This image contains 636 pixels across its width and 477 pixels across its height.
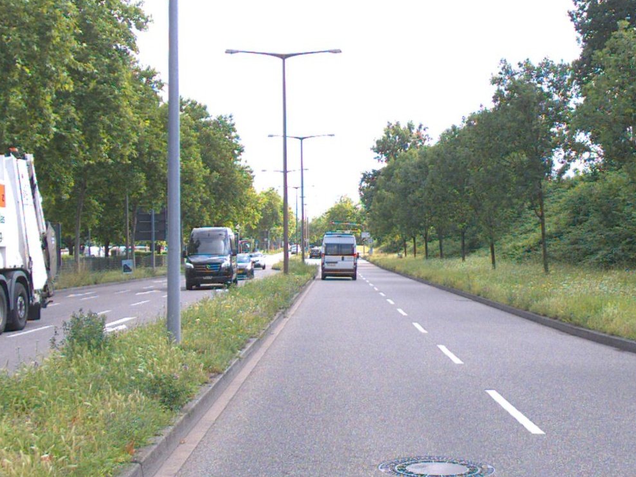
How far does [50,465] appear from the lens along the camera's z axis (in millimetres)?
6749

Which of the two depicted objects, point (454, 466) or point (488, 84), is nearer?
point (454, 466)

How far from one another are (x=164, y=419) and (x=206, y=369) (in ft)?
10.8

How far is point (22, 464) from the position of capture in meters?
6.14

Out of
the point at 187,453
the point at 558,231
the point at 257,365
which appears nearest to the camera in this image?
the point at 187,453

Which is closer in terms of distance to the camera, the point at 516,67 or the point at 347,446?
the point at 347,446

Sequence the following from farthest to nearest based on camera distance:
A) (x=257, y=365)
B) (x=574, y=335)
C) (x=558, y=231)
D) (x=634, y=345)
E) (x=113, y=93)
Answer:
(x=558, y=231)
(x=113, y=93)
(x=574, y=335)
(x=634, y=345)
(x=257, y=365)

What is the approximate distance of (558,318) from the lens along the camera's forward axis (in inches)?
902

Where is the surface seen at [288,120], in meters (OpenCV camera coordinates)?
(-1.32, -5.23, 48.67)

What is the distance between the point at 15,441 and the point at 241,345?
777 cm

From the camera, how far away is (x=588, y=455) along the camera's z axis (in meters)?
8.09

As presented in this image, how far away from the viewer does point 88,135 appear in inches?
1679

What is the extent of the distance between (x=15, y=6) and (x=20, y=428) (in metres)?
23.6

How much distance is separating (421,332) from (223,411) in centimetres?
1084

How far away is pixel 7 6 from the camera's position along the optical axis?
1109 inches

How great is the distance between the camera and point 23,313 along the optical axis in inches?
886

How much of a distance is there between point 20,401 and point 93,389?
137cm

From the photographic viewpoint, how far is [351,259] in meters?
60.0

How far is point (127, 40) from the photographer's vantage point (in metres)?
45.7

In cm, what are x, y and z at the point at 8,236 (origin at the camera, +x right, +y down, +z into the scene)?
(-613, -3, 2130)

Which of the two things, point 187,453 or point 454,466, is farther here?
point 187,453

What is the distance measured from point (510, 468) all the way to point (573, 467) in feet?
1.51

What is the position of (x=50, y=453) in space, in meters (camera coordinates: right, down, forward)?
(-1.71, 1.31, 6.82)
